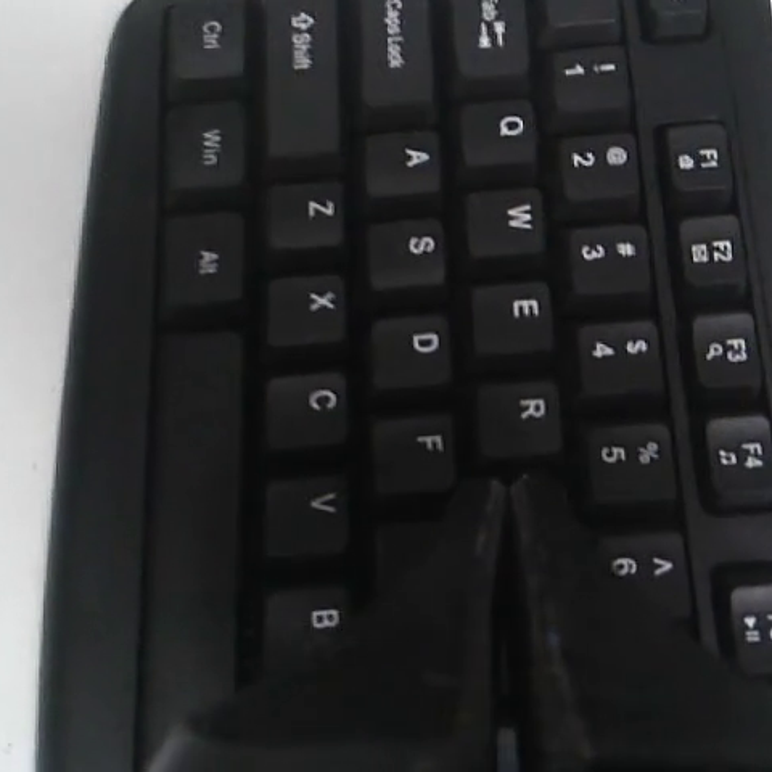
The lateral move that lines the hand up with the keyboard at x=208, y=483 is two inches to the left.
